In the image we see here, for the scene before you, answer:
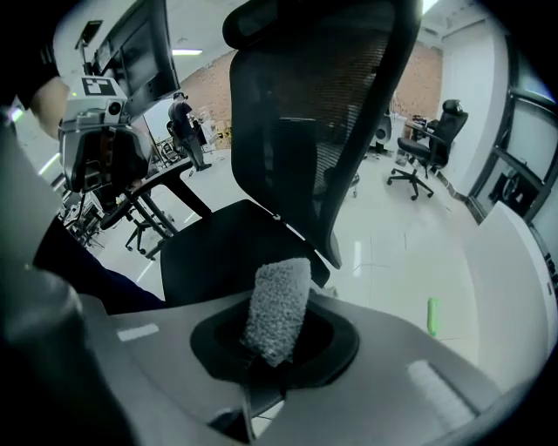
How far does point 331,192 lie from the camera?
0.183m

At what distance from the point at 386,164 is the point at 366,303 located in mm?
2271

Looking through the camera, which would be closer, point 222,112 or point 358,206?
point 358,206

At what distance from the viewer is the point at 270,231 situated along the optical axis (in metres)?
0.450

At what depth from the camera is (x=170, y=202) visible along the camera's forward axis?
5.531 feet

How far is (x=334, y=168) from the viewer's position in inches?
6.69

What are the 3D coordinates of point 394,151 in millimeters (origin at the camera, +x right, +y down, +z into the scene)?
(2219, -1413, 1895)

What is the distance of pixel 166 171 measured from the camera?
354 millimetres

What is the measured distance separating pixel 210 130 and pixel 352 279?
175.16 inches

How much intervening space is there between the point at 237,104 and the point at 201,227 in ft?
1.527

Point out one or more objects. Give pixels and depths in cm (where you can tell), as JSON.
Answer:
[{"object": "grey fluffy cloth", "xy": [277, 306]}, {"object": "seat", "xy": [222, 248], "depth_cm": 41.6}]

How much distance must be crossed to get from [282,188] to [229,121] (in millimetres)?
4064

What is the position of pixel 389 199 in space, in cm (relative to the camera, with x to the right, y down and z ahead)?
(118.2, -26.6, 118.4)

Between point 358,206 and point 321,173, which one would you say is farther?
point 358,206

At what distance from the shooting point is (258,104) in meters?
0.252

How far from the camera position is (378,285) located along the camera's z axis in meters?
0.671

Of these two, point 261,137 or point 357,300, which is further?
point 357,300

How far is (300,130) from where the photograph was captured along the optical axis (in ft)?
0.648
